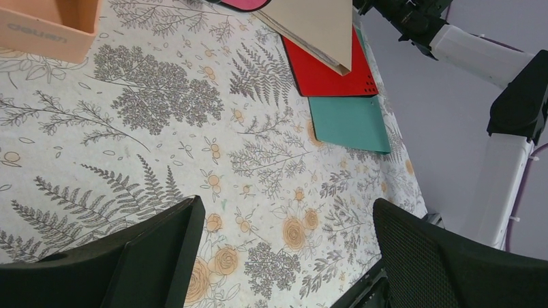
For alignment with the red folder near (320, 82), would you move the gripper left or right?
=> Right
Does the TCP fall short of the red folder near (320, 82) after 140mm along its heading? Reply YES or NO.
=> YES
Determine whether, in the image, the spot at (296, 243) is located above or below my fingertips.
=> Below
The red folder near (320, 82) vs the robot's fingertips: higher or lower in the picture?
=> Higher
